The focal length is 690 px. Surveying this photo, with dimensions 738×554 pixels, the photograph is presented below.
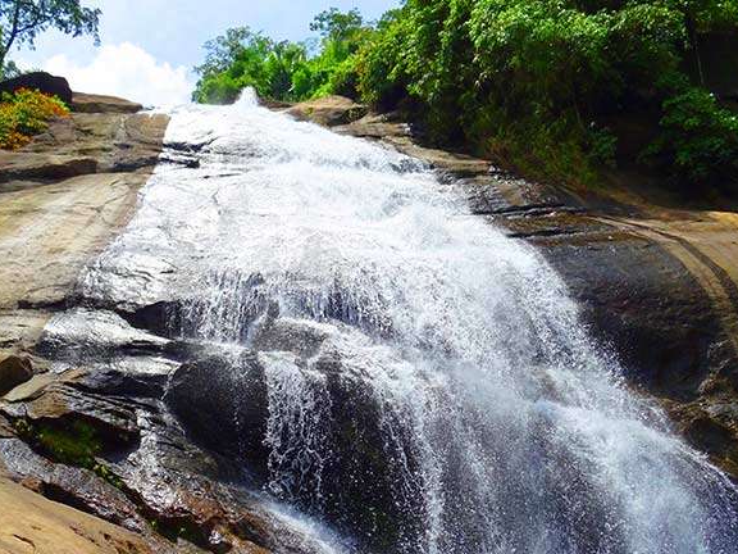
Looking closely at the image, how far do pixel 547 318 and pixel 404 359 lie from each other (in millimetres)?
2424

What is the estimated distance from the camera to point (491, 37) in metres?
14.8

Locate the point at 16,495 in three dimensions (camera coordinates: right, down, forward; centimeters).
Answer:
(-278, 172, 535)

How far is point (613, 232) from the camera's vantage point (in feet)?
38.3

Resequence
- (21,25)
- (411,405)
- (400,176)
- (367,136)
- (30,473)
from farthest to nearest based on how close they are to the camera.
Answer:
(21,25), (367,136), (400,176), (411,405), (30,473)

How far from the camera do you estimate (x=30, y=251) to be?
10428mm

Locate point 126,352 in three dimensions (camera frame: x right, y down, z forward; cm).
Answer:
(-305, 94, 860)

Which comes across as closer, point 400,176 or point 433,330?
point 433,330

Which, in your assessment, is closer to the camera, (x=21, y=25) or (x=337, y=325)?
(x=337, y=325)

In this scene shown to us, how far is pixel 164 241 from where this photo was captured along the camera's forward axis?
11.2m

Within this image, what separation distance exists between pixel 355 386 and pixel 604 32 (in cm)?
967

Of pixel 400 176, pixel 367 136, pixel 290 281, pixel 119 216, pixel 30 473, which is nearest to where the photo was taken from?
pixel 30 473

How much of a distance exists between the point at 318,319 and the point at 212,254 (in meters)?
2.41

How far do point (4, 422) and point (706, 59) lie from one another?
53.7ft

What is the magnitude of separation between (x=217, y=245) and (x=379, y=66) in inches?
413

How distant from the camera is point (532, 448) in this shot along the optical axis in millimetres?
8321

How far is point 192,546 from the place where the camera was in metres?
6.45

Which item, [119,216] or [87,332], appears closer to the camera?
[87,332]

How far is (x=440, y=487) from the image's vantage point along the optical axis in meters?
7.89

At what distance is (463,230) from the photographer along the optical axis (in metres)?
12.2

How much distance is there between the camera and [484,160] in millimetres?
15627

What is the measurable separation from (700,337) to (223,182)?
9.01 m

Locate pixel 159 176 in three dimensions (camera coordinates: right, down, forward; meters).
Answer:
(-4.33, -2.08, 14.18)
